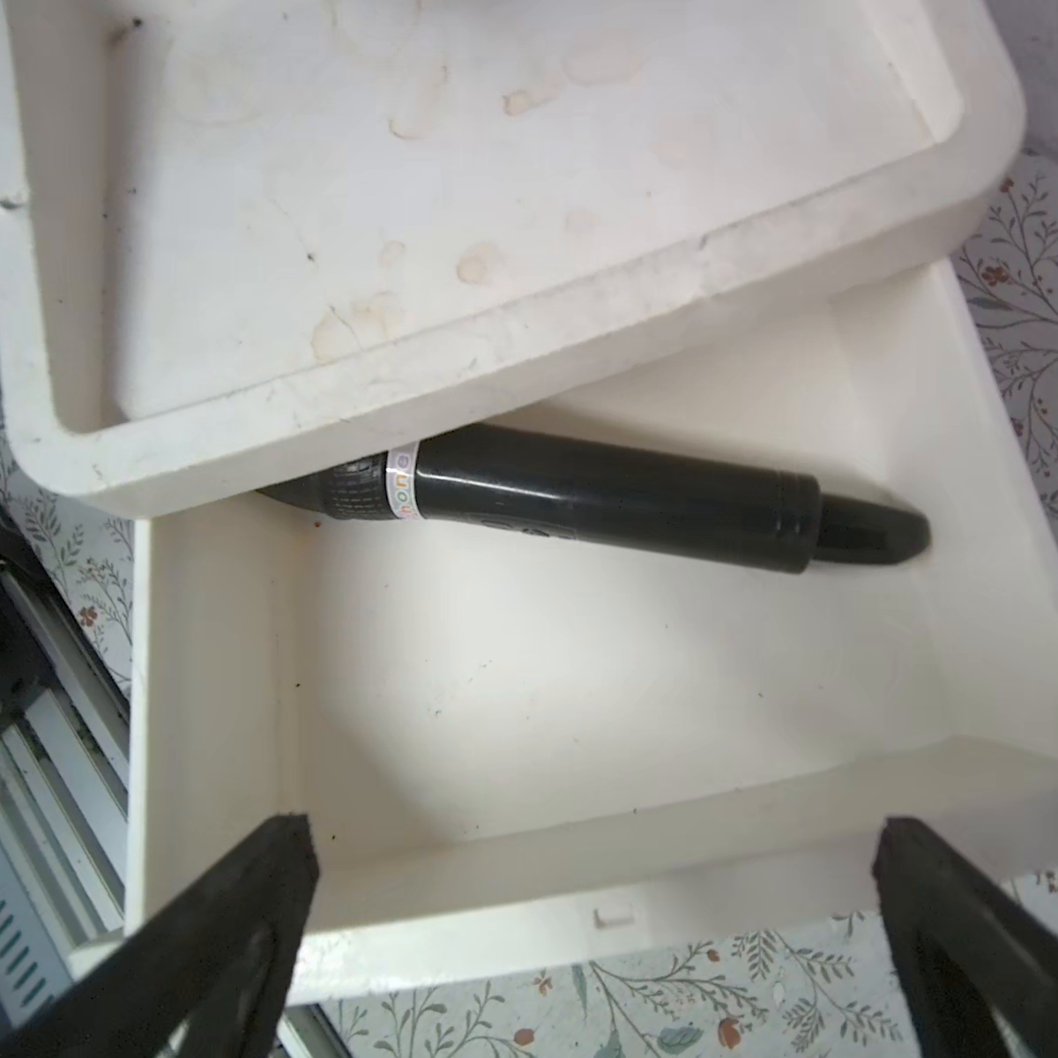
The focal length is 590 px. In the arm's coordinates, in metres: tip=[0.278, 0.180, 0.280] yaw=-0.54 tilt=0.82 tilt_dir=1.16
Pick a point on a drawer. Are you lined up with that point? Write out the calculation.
Drawer: at (673, 862)
Going straight down, the gripper lands at: (640, 800)
Offset right in the picture ≈ 0.010 m
Offset up in the picture ≈ -0.009 m
Picture right, in the arm's axes = (cos(yaw), sin(yaw)) = (cos(-0.54), sin(-0.54)) = (0.858, -0.514)
Picture up, in the arm's axes = (-sin(yaw), cos(yaw)) = (0.514, 0.858)
Move = offset right × picture right + offset up × picture up = 0.010 × (0.858, -0.514) + (-0.009) × (0.514, 0.858) = (0.004, -0.013) m
New position = tip + move = (0.278, 0.180) + (0.004, -0.013) = (0.282, 0.167) m
Distance to move = √(0.004² + (-0.013)²) = 0.014 m
Lined up (within 0.02 m)? 0.014 < 0.02, so yes
